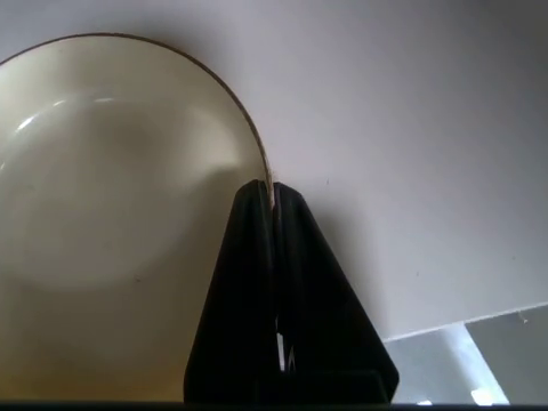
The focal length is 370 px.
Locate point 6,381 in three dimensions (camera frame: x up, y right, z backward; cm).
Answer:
(-6.8, -10.3, -13.6)

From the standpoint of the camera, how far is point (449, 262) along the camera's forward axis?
0.135m

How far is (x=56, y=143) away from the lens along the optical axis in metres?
0.158

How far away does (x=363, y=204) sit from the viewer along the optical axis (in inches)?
5.56

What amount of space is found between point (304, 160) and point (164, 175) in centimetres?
6.0

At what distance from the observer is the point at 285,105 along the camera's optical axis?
0.497ft

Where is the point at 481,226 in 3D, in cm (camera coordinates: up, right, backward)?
(-0.7, 7.1, -13.6)

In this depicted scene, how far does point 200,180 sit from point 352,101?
0.068m

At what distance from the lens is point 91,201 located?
0.519 feet

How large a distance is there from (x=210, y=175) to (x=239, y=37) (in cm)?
6.1

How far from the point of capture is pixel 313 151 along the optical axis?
0.147 meters

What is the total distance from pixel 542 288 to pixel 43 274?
18.9 centimetres

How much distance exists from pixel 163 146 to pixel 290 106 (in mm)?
56

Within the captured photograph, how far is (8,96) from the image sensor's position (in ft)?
0.489

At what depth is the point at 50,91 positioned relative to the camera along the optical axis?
0.505 ft

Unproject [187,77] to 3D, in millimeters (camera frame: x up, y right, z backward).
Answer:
(51, -34, -146)

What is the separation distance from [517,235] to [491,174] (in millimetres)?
23

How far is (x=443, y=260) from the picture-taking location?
13.5 cm
